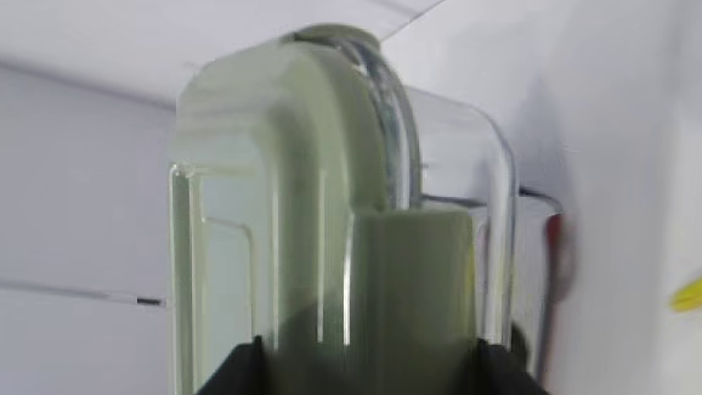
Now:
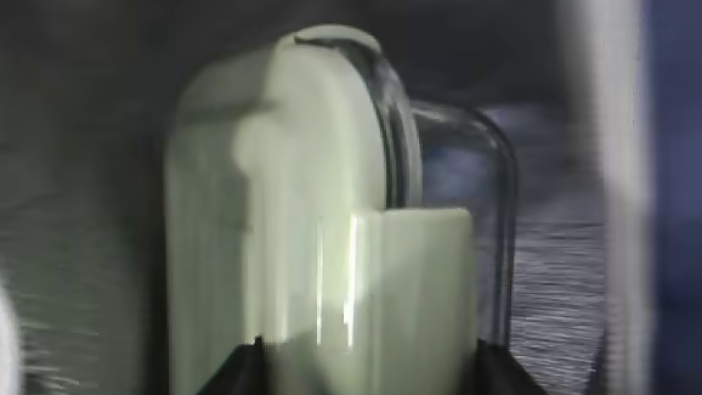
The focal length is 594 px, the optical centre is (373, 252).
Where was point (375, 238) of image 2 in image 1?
moved
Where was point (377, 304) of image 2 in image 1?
moved
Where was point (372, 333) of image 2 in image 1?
moved
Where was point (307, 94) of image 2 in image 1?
moved
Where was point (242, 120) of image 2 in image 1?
moved
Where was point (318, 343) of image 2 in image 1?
moved
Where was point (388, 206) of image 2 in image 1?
moved
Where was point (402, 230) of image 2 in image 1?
moved
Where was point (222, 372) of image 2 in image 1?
on the gripper
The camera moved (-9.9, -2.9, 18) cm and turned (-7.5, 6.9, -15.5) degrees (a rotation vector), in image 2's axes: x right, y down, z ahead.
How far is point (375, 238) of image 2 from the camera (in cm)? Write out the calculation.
Same point in image 1: it moved, so can't triangulate
Depth ≈ 8.8 cm
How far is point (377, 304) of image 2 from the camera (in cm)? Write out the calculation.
Same point in image 1: it moved, so can't triangulate
Depth ≈ 8.9 cm
